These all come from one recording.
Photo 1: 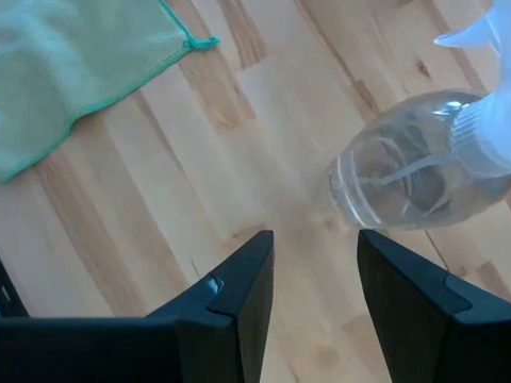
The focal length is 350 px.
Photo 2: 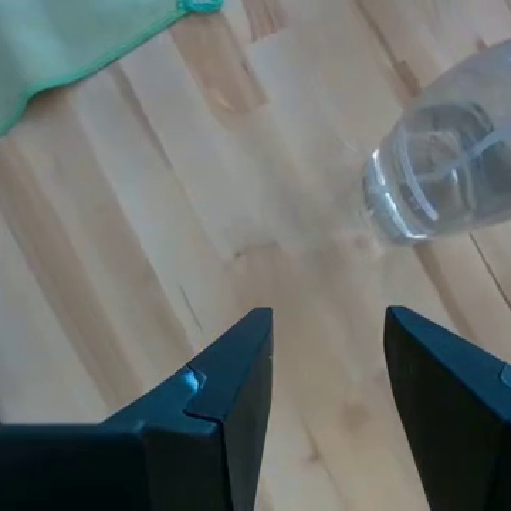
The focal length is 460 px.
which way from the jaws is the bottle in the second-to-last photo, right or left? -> Right
